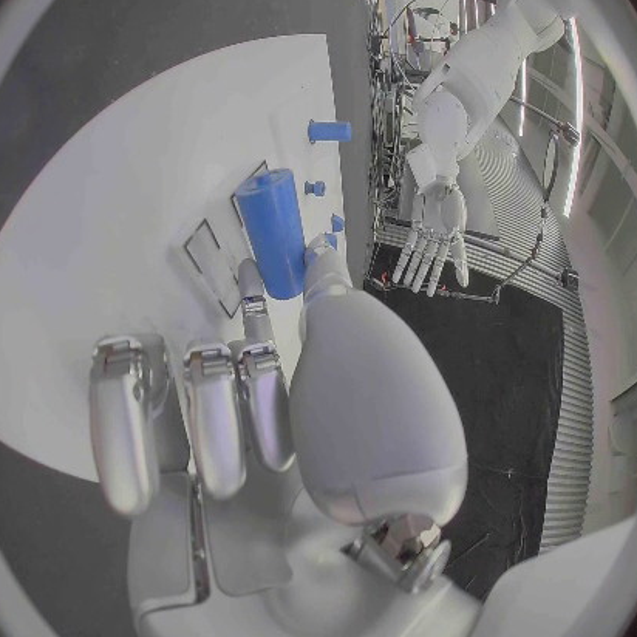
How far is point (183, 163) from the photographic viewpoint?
8.2 cm

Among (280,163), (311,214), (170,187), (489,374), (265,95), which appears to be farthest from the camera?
(489,374)

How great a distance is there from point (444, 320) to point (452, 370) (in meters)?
0.227

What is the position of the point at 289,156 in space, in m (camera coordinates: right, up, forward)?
(-0.024, 0.116, 0.164)

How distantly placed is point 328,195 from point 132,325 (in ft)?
0.850

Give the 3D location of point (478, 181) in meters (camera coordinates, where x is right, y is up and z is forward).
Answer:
(0.663, 0.443, 0.641)

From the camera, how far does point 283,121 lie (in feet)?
0.475

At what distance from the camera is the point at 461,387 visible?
91.6 centimetres

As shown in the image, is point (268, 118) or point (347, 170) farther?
point (347, 170)

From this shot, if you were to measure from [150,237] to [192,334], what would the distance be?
0.053 metres

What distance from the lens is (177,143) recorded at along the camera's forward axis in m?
0.076

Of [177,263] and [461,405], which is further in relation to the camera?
[461,405]

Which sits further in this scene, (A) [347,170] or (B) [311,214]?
(A) [347,170]

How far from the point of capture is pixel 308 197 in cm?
21.2

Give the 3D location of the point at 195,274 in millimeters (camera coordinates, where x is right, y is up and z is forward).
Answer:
(-71, 20, 107)

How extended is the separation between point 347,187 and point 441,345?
37.28 inches

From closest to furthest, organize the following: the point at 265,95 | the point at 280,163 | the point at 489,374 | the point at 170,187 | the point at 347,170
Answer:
the point at 170,187 < the point at 265,95 < the point at 280,163 < the point at 347,170 < the point at 489,374

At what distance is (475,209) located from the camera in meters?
0.586

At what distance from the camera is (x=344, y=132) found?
0.163 metres

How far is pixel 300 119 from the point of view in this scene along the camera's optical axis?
165 millimetres

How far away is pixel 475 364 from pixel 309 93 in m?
1.192

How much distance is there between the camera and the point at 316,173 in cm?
21.8
